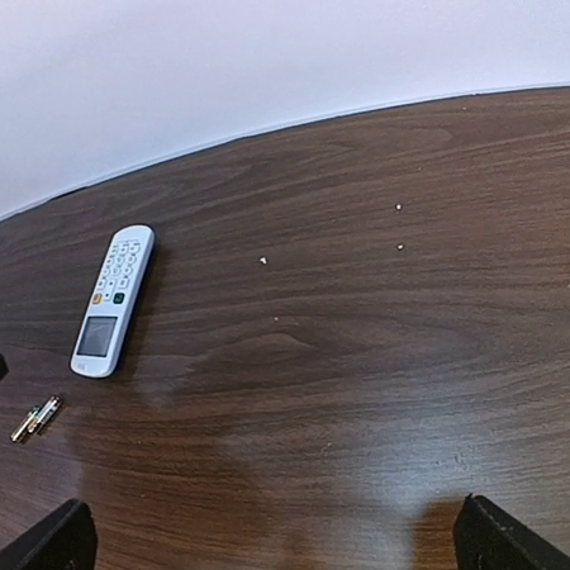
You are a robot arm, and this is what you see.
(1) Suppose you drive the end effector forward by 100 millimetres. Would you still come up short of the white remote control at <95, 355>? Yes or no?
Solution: Yes
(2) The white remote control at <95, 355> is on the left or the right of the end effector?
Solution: Left
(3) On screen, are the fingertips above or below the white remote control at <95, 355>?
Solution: Below
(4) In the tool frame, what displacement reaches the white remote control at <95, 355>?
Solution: Left 143 millimetres, down 84 millimetres and forward 219 millimetres
